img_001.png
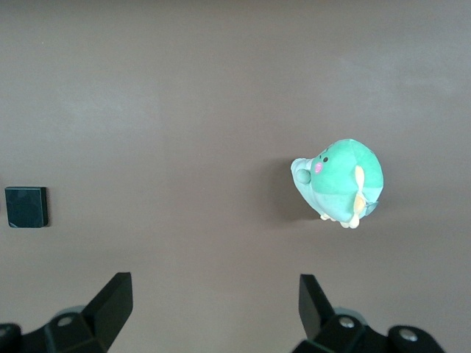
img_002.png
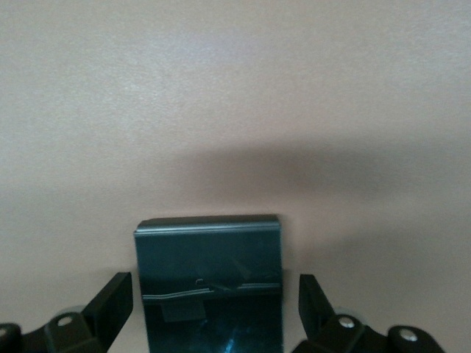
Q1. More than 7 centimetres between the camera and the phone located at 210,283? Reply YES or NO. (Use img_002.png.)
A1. YES

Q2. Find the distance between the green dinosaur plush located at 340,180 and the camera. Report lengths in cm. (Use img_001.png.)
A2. 40.3 centimetres

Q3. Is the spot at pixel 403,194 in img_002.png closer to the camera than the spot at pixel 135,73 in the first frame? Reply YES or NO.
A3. YES

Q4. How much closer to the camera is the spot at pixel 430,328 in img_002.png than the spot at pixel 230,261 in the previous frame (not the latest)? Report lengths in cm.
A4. 44.2 centimetres

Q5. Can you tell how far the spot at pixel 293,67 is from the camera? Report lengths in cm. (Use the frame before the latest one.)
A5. 55.0 centimetres

